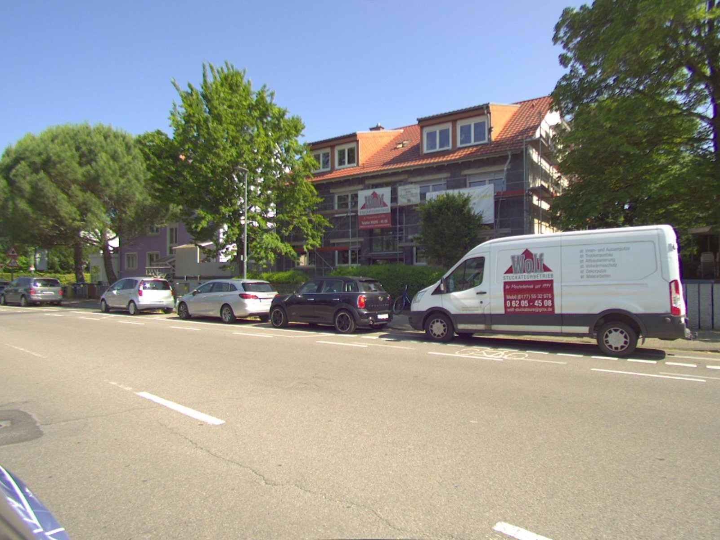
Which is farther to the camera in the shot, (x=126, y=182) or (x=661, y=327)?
(x=126, y=182)

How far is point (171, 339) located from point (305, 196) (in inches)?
582

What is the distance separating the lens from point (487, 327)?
9.82 metres

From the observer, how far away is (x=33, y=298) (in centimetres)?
2478

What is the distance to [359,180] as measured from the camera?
25258 millimetres

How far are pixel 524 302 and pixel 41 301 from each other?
26.1m

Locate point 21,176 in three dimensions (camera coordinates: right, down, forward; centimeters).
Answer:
(-1857, -498, 2530)

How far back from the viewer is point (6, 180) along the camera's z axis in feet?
90.5

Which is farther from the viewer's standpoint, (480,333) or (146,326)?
(146,326)

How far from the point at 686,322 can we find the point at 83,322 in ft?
57.5

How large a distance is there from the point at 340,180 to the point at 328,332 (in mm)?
14002

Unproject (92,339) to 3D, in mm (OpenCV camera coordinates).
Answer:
(-6540, 1669, 11251)

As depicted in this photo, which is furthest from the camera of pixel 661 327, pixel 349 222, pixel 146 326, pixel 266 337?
pixel 349 222

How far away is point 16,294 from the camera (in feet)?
84.2

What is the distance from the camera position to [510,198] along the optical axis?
19892mm

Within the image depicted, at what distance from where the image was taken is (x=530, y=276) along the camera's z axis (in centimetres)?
935

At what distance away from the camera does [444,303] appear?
34.1 feet

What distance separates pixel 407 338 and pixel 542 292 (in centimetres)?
363

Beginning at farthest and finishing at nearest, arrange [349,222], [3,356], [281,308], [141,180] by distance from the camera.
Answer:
[141,180], [349,222], [281,308], [3,356]

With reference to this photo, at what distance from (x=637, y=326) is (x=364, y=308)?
6382mm

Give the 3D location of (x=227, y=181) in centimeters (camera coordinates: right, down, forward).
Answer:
(-694, -451, 2375)

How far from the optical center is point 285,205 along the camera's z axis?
26.1 metres

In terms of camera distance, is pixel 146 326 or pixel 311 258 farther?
pixel 311 258
